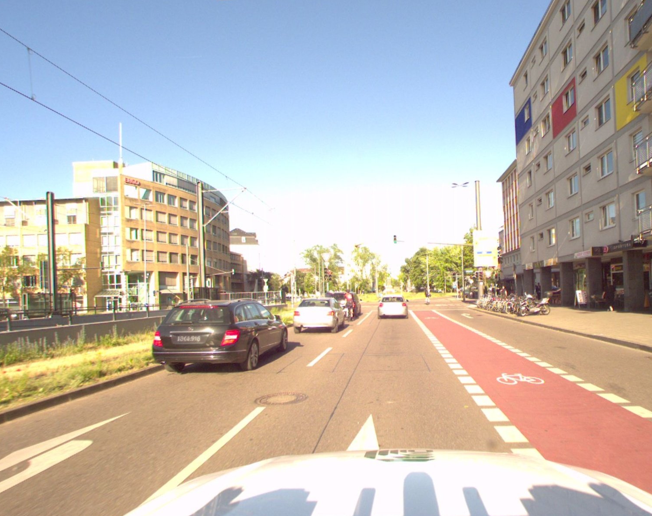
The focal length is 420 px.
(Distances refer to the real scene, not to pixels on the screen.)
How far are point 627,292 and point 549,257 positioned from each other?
10938 millimetres

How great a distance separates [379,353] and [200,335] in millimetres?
4337

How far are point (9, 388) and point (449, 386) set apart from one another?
22.0ft

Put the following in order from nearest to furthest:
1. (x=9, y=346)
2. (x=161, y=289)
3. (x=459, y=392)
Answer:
(x=459, y=392)
(x=9, y=346)
(x=161, y=289)

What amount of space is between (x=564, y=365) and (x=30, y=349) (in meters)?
12.4

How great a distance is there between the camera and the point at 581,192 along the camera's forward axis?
24148mm

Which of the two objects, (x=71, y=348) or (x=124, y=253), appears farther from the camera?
(x=124, y=253)

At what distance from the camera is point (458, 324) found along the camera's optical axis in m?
18.5

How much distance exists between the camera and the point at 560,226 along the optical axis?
27.6m

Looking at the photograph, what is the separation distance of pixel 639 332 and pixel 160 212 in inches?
3169

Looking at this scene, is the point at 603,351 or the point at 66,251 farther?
the point at 66,251

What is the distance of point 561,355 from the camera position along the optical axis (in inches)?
354

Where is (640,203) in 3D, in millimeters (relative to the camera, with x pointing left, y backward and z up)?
(-15235, -18412, 2657)

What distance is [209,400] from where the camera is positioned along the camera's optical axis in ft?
21.5

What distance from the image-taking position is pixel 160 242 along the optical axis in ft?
266

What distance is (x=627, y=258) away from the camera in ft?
62.8

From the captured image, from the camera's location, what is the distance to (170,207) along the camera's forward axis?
8357 cm

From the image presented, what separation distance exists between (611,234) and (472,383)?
62.8ft

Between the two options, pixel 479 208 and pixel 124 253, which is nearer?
pixel 479 208

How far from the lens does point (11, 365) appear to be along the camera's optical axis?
34.9ft

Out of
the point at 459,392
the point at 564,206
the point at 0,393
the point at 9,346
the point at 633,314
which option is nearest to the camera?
the point at 459,392

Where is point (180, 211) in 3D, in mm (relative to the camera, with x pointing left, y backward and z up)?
(26236, -85756, 8266)

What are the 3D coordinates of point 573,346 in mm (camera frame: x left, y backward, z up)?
(-6782, -10444, -2377)
